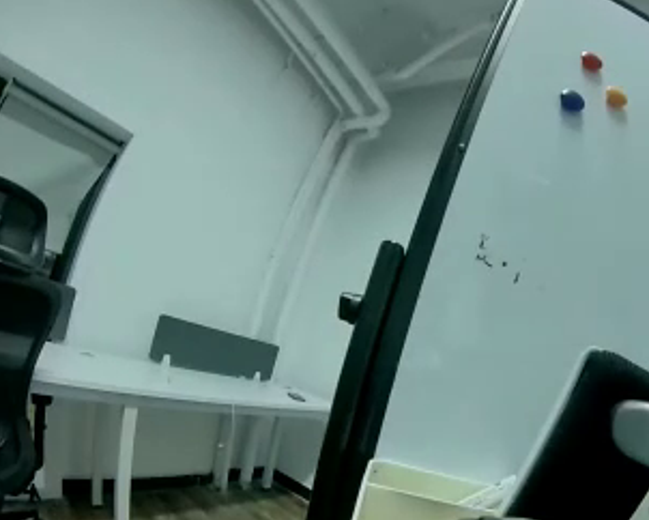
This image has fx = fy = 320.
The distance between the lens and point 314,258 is 2.54 m.
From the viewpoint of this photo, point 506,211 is 0.26 m away.
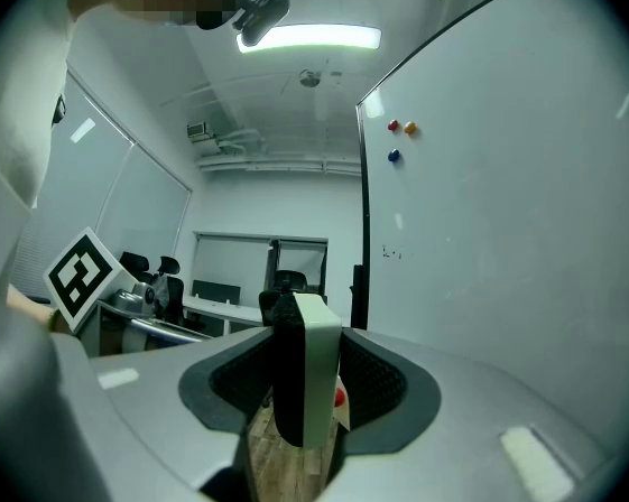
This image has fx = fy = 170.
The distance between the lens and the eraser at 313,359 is 0.09 m.
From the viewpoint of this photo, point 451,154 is 0.22 m away.
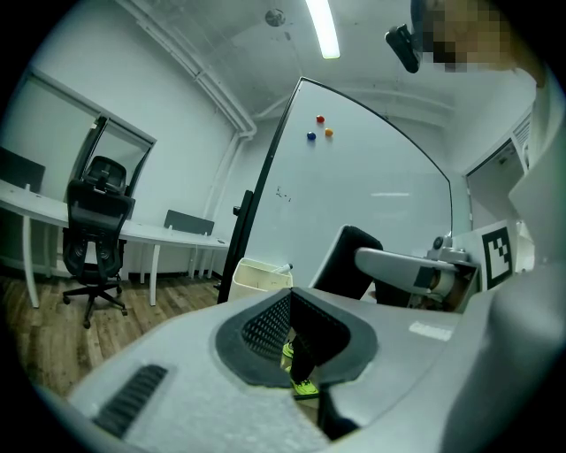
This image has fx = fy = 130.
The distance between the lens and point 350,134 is 0.40 m.
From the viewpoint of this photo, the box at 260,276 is 0.28 m away.
